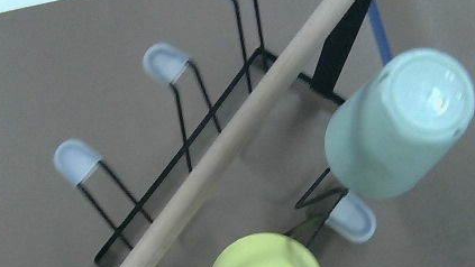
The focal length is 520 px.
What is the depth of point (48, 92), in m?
0.47
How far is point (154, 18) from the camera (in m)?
0.48
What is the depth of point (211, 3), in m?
0.49
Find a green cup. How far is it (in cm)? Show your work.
Location: (392, 126)
Opposite edges: (341, 182), (460, 63)
Apparent span = √((460 - 341)² + (182 - 63)²) = 168 px
Actual span ≈ 8.8 cm
Depth = focal length · actual span / apparent span = 520 · 8.8 / 168 = 27.2 cm
